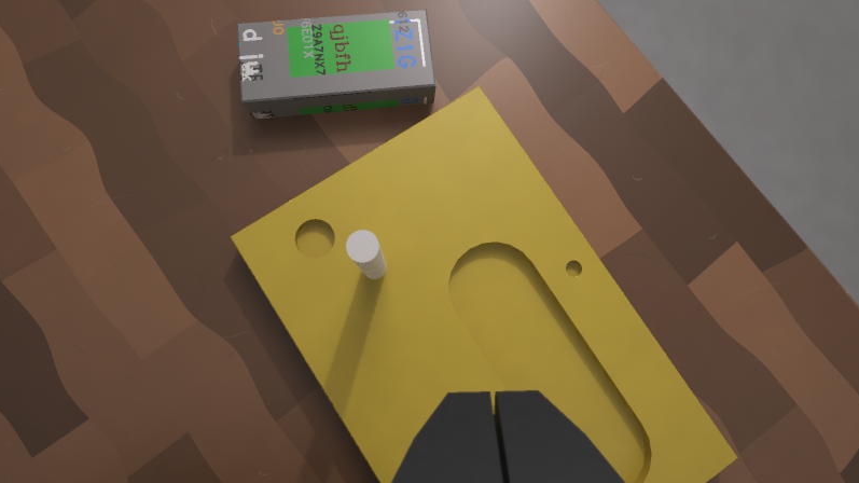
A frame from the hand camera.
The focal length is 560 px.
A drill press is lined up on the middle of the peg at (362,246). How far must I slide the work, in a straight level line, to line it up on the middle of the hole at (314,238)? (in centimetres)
2.9 cm
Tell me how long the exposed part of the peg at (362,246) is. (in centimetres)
6.9 cm
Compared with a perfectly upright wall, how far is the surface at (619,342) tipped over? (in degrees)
90°
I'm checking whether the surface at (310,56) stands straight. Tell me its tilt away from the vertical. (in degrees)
90°
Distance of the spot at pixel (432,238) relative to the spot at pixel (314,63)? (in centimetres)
9.4 cm
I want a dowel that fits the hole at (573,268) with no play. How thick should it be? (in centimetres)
0.7 cm
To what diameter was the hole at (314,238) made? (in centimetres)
1.7 cm
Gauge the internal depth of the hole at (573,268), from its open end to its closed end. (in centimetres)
0.4 cm
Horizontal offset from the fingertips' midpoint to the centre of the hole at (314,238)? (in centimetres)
7.5 cm
